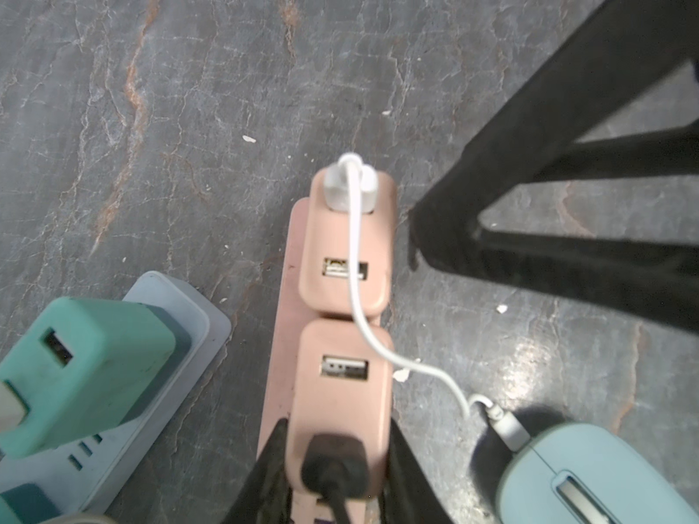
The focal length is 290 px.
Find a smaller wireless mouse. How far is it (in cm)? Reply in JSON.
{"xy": [577, 477], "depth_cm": 11.0}
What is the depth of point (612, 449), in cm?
11.2
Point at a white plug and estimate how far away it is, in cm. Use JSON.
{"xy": [335, 184], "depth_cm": 7.4}
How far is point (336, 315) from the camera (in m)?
0.081
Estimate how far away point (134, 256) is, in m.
0.172
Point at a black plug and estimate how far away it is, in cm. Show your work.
Location: (335, 466)
Opposite edges: (301, 476), (368, 481)
Size in pixels = sqrt((368 - 301)^2 + (481 - 476)^2) = 67 px
Actual size ≈ 1.4 cm
Distance from the camera = focal length * actual size / size in pixels = 290 * 1.4 / 67 = 6.1 cm
